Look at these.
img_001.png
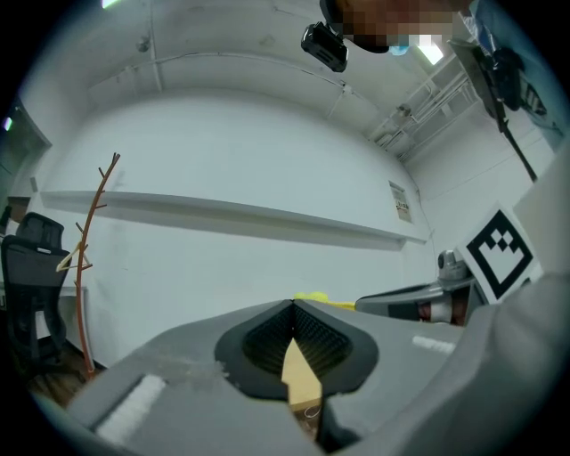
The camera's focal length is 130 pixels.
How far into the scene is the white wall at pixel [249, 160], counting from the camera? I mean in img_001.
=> 88.9 centimeters
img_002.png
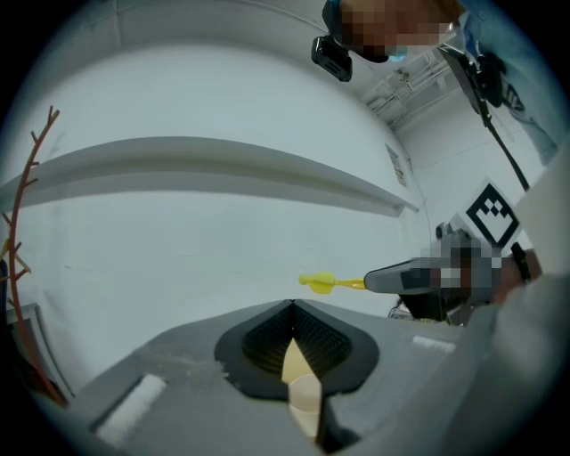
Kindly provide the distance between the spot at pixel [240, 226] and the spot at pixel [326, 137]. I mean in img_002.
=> 69.2 centimeters
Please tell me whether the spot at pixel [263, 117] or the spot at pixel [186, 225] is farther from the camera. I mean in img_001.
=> the spot at pixel [263, 117]
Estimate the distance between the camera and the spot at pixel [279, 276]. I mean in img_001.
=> 88.7 centimeters
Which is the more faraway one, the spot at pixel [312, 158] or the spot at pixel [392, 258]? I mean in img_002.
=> the spot at pixel [392, 258]
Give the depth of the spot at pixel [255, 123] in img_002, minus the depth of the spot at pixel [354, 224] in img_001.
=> -53.8 centimeters
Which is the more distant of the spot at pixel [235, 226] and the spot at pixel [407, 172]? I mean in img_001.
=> the spot at pixel [407, 172]
